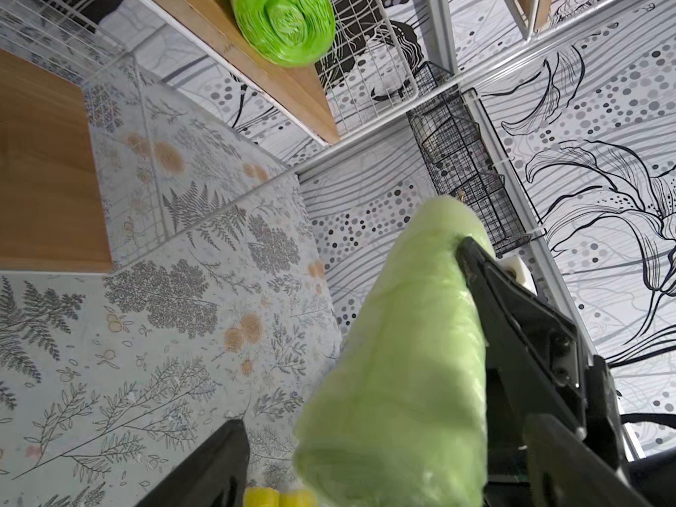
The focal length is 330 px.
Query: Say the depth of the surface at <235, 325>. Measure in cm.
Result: 46.4
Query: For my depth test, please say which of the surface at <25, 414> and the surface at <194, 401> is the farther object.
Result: surface at <194, 401>
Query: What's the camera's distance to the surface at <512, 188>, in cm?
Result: 63.4
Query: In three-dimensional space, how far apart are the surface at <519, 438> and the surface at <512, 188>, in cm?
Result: 61.0
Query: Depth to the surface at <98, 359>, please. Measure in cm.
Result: 31.2
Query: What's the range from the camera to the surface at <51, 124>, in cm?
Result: 33.4
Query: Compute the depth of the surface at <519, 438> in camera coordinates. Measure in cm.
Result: 13.0
